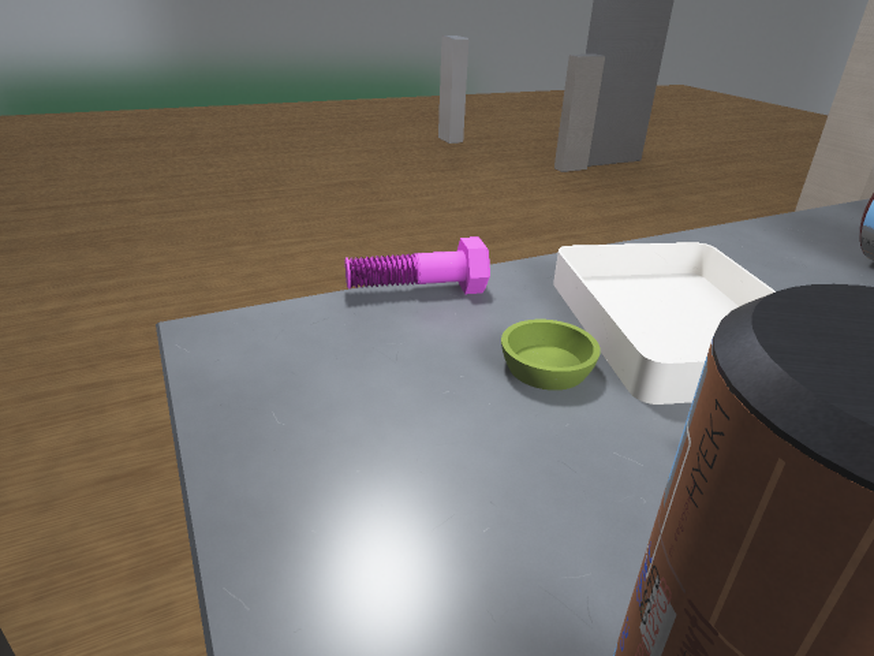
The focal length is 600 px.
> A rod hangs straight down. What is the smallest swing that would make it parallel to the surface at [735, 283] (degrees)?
0 deg.
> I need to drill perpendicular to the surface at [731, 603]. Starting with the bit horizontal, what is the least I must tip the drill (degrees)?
0 deg.
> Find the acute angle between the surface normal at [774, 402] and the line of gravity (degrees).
45 deg.
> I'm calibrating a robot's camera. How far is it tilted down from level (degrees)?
30 deg.
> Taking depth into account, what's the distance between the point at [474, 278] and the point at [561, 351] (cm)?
7.7 cm.
